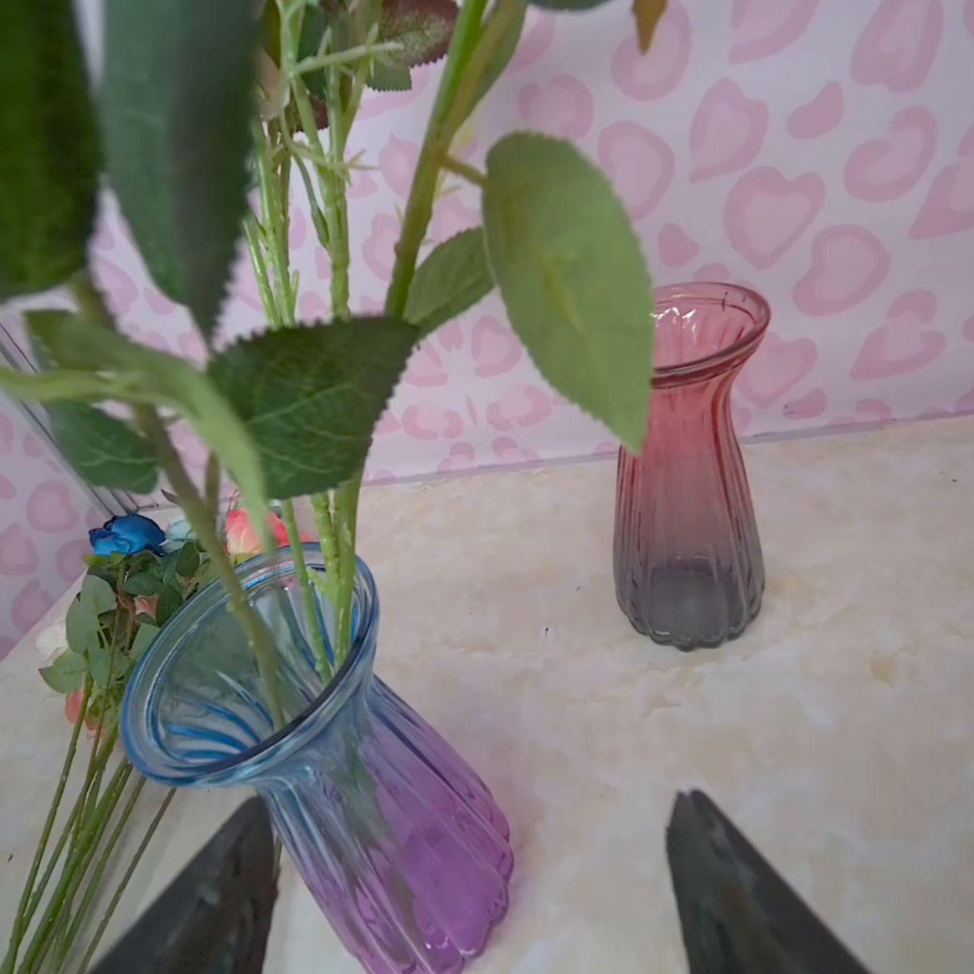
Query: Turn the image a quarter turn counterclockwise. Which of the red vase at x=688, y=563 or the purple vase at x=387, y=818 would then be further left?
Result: The red vase.
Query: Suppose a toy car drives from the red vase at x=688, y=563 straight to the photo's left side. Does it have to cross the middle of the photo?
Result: Yes.
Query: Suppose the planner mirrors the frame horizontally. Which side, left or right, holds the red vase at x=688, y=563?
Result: Left.
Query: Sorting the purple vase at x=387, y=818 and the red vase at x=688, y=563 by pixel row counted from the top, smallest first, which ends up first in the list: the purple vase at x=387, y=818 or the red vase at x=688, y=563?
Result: The red vase.
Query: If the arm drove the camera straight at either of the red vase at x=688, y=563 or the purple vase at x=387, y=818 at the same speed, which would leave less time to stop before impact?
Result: The purple vase.
